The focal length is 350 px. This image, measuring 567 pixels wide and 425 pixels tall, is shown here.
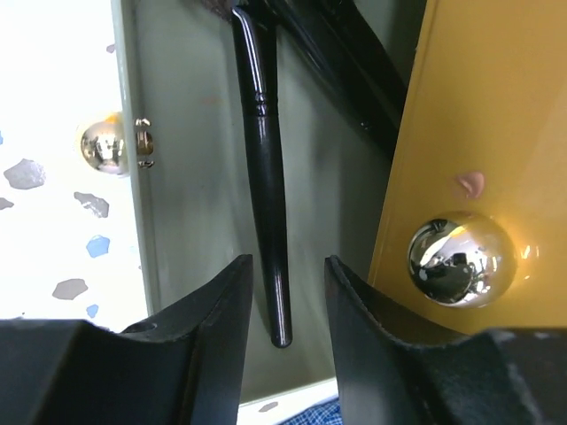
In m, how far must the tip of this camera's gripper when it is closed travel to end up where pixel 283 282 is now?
0.010

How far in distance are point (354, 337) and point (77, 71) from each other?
0.157 metres

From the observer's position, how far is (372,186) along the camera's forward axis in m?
0.190

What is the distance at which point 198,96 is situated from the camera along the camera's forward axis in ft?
0.515

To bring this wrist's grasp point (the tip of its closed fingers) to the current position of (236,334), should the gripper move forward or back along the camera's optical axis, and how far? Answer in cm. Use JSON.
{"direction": "back", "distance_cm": 4.5}

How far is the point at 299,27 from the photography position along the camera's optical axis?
5.46 inches

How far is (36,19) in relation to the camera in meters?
0.137

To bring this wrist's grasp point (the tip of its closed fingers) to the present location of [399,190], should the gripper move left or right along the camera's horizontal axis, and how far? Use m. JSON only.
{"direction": "right", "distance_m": 0.033}

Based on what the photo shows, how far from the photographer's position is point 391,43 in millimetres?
156

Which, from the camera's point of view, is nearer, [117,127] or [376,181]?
[117,127]

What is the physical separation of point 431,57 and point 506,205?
0.041 meters

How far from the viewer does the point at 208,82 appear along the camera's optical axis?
0.157 meters

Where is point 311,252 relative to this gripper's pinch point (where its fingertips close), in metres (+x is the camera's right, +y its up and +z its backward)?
(0.012, -0.001, -0.035)

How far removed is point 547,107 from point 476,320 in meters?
0.053

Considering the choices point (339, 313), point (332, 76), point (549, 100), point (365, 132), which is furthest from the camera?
point (365, 132)

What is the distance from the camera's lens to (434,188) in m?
0.089

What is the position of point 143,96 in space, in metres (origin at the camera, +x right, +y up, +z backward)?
(-0.063, 0.053, -0.150)

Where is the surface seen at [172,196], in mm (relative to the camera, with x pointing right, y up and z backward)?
(-54, 10, -160)

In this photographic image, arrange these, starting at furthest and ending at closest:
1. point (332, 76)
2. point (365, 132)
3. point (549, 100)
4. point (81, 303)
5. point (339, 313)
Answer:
point (81, 303) → point (365, 132) → point (332, 76) → point (339, 313) → point (549, 100)

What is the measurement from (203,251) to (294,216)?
0.049m

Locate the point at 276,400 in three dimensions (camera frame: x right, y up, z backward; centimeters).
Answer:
(-1.3, -17.3, -32.7)

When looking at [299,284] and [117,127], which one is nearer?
[117,127]

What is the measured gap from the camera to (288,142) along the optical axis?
0.169m

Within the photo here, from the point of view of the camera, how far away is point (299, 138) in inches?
6.72

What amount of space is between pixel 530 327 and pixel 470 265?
4.4 centimetres

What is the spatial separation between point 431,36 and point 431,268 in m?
0.057
